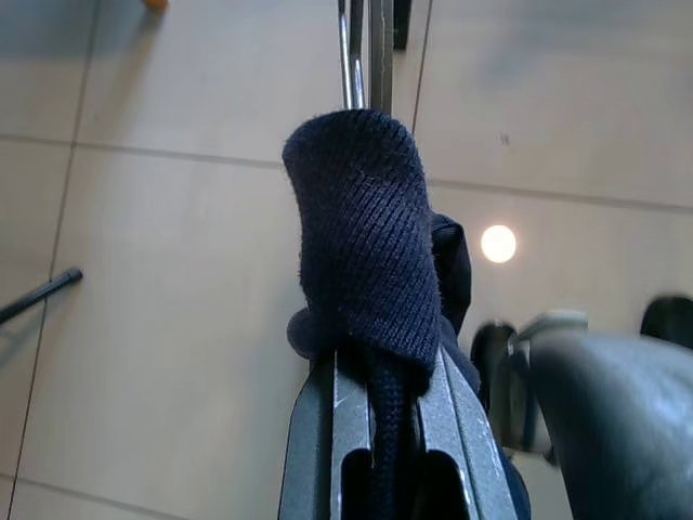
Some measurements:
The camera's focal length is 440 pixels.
The camera is separated from the dark navy knit garment at [362, 238] by 77 millimeters.
Depth comparison of point [606, 379] and point [350, 185]: the farther is point [606, 379].
Of the pair point [332, 272] and point [24, 85], the one farther out is point [24, 85].
